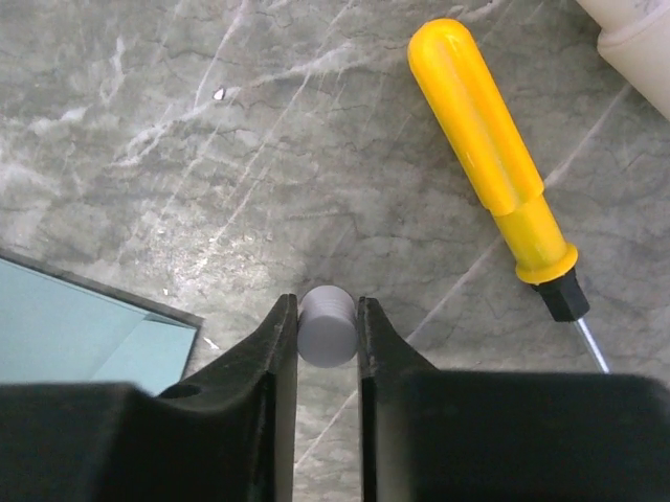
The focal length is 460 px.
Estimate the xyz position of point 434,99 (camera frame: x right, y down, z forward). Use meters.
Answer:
(0.028, -0.042, 0.125)

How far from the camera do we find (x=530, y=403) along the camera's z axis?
0.03m

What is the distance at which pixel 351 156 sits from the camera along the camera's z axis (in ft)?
0.47

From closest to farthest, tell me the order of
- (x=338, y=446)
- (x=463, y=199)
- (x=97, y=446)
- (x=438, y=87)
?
(x=97, y=446)
(x=438, y=87)
(x=463, y=199)
(x=338, y=446)

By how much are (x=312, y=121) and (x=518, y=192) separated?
0.07 meters

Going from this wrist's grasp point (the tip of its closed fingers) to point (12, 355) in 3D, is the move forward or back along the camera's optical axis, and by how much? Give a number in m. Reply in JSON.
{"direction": "forward", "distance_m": 0.019}

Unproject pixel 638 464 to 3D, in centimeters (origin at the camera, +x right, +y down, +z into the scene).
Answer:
(2.0, 1.4, 2.9)

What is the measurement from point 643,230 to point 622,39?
0.07 m

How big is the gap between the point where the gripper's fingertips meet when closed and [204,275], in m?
0.05

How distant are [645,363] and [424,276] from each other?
9.1 centimetres

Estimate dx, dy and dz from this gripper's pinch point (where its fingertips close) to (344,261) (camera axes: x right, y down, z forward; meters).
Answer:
(0.004, -0.014, 0.005)

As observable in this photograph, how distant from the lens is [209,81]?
0.14m

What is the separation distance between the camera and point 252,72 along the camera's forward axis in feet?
0.44

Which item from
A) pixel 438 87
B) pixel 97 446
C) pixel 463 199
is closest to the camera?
pixel 97 446

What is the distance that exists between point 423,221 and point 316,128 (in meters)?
0.04

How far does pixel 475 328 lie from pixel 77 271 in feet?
0.46

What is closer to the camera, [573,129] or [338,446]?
[573,129]

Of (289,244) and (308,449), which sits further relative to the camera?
(308,449)

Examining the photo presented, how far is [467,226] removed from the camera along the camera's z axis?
14.9 centimetres

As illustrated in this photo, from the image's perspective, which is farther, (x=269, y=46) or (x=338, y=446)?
(x=338, y=446)

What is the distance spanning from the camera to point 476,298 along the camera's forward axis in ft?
0.52

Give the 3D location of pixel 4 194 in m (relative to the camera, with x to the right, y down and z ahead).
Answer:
(-0.107, -0.019, 0.150)

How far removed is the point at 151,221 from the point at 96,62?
50mm

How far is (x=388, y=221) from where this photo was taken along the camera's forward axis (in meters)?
0.15

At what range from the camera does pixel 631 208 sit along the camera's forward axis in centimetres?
14.5

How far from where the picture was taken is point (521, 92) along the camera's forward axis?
0.440 feet

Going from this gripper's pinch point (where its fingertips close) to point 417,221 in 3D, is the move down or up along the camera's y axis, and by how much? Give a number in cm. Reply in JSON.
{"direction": "up", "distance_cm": 2.8}
